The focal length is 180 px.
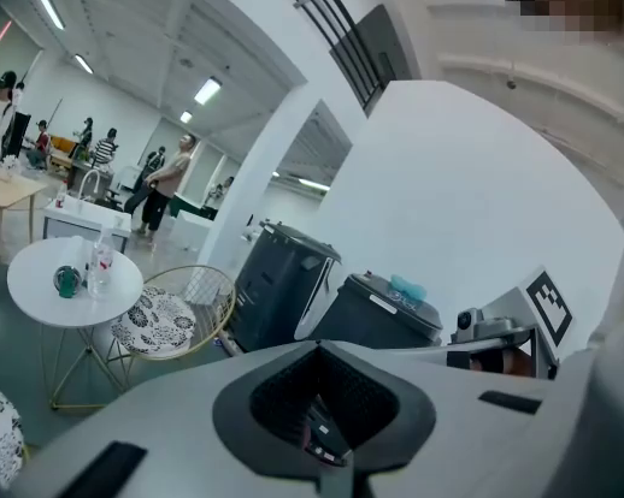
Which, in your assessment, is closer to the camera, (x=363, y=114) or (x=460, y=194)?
(x=460, y=194)

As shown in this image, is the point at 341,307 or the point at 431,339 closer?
the point at 431,339

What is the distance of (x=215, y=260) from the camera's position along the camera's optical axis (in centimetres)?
154.9

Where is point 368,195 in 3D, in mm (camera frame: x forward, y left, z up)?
(1801, -582, 562)

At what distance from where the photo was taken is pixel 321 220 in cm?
208.8

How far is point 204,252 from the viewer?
1.600 meters

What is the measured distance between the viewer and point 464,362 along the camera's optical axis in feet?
0.265

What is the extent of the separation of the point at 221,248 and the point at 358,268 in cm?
127.3

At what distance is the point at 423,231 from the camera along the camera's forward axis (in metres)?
1.414

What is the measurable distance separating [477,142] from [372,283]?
183.6 cm

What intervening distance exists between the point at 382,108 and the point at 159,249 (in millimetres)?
4053

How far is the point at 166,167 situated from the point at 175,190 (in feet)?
1.289

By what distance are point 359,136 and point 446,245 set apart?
67.27 inches

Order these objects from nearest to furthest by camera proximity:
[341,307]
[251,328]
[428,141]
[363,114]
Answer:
[341,307], [251,328], [428,141], [363,114]

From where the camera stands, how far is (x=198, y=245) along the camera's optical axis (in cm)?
339.8

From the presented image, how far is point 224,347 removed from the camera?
4.149ft

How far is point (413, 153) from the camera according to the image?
159.8cm

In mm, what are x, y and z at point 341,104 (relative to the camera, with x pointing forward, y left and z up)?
(1698, -316, 1631)

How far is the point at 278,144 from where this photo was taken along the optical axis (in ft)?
4.891

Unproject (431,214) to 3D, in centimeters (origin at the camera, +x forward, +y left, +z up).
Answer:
(140.1, -105.1, 30.3)

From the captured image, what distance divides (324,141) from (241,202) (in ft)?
6.811

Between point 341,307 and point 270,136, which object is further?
point 270,136

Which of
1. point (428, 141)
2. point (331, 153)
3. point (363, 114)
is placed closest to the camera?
point (428, 141)
